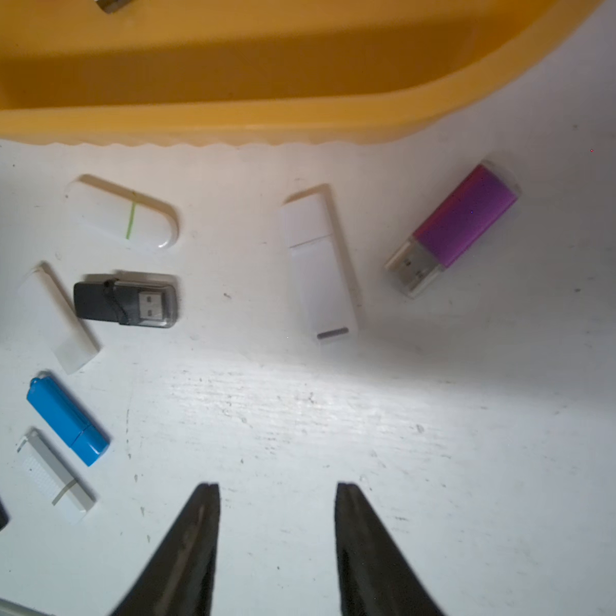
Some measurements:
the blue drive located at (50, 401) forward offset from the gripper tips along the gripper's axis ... 8 cm
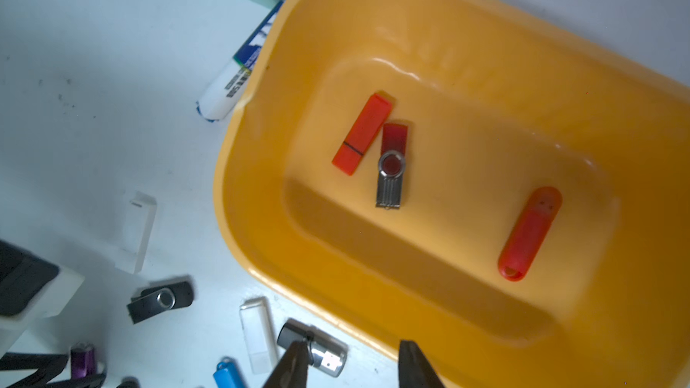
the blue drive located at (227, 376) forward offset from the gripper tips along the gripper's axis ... 6 cm
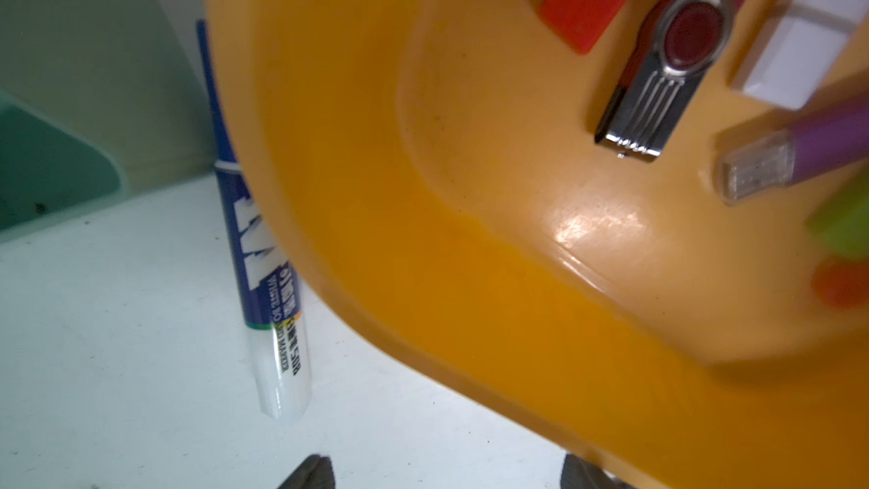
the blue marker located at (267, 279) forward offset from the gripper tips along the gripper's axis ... 4 cm
